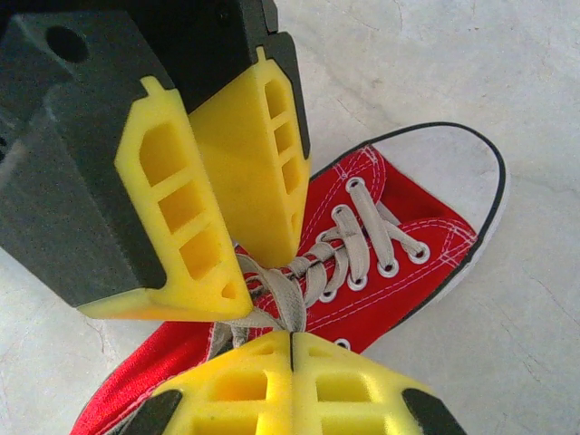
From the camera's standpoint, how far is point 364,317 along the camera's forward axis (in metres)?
0.152

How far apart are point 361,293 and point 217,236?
0.092 metres

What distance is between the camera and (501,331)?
181mm

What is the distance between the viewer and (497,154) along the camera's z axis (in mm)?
169

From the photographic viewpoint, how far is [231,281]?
8.7 centimetres

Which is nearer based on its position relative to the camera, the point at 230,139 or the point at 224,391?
the point at 224,391

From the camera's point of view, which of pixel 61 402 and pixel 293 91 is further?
pixel 61 402

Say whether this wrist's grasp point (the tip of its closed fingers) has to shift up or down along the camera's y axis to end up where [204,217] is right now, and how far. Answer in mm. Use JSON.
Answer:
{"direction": "up", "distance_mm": 35}

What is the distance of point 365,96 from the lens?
0.242 m

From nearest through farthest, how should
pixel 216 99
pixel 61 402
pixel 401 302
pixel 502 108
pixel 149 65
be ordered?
1. pixel 149 65
2. pixel 216 99
3. pixel 401 302
4. pixel 61 402
5. pixel 502 108

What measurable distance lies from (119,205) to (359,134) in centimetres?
19.5

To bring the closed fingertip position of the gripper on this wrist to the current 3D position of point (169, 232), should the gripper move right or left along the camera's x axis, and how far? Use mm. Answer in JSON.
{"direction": "left", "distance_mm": 24}

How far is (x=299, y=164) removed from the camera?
11.6 cm

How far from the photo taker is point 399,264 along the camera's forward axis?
159mm

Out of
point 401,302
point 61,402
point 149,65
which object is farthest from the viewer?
point 61,402

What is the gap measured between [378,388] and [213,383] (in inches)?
1.23

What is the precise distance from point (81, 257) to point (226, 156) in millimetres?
55

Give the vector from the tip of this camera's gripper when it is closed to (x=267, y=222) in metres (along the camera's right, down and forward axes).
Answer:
(-0.007, -0.034, 0.024)

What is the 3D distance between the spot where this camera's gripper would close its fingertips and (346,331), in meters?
0.063

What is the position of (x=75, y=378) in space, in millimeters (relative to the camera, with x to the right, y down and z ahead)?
(-112, 85, 189)

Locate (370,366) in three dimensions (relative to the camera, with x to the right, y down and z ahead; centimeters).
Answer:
(1.7, 3.0, 7.2)

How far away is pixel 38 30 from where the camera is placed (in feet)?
0.171

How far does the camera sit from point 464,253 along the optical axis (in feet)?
0.525

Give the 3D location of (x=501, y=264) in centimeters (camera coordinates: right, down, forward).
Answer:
(11.8, 2.5, 19.3)

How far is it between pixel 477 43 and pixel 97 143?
280 millimetres

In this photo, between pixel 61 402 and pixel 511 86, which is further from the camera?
pixel 511 86

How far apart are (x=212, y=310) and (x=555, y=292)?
19.1 cm
